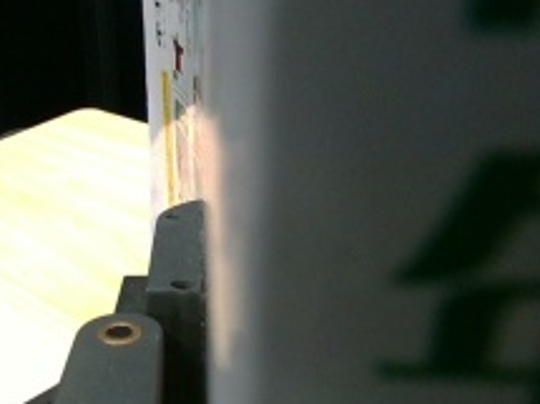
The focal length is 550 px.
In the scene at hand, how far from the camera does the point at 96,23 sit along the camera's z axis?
5.372ft

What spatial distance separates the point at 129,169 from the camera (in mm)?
626

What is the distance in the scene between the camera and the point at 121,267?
18.44 inches

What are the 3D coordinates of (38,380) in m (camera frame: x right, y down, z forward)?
(-0.158, 0.123, 0.354)

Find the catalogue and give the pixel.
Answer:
[475,212]

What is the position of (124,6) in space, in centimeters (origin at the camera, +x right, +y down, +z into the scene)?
(-45.2, -60.7, 165.2)

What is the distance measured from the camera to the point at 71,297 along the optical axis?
430 mm

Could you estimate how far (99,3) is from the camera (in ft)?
5.266

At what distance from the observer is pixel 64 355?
1.231ft

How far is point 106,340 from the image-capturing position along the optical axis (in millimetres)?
78

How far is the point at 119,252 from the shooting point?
488 mm
